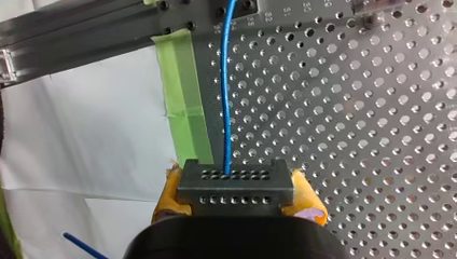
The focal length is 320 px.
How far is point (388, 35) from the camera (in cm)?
30.7
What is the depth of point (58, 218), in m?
0.550
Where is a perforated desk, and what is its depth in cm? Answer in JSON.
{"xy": [345, 108], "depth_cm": 33.5}
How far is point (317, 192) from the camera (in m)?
0.364
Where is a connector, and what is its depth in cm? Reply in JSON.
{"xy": [235, 180], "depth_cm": 11.8}
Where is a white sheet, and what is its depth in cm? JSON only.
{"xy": [81, 124], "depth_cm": 47.9}
